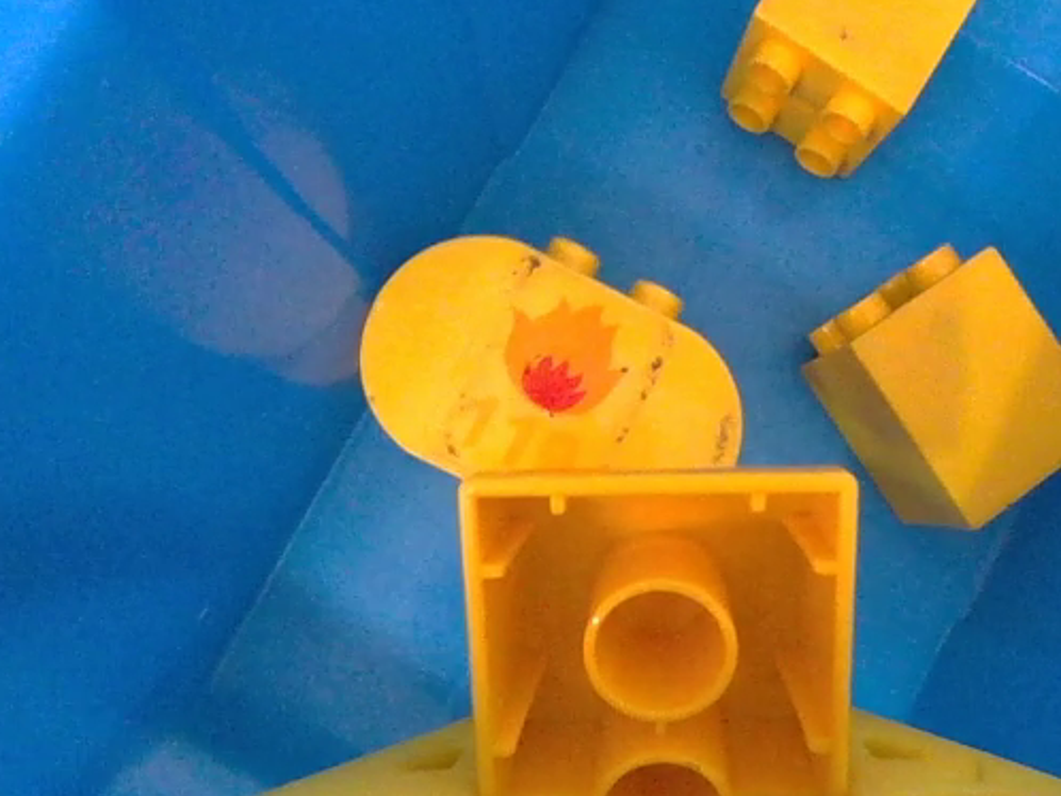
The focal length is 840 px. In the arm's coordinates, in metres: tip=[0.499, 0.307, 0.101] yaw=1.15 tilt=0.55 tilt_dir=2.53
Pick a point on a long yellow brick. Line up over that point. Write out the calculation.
Long yellow brick: pixel (657, 652)
Where the gripper would land: (664, 754)
Offset right in the image ≈ -0.002 m
Offset up in the image ≈ 0.014 m
Image right, in the arm's axes = (cos(yaw), sin(yaw)) = (cos(1.15), sin(1.15)) = (0.408, 0.913)
Image up, in the arm's axes = (-sin(yaw), cos(yaw)) = (-0.913, 0.408)
Move = offset right × image right + offset up × image up = -0.002 × (0.408, 0.913) + 0.014 × (-0.913, 0.408) = (-0.014, 0.004) m
Goal = tip + move = (0.499, 0.307) + (-0.014, 0.004) = (0.485, 0.311) m
Distance to move = √((-0.014)² + 0.004²) = 0.015 m
Lined up already (within 0.02 m)? 0.015 < 0.02, so yes
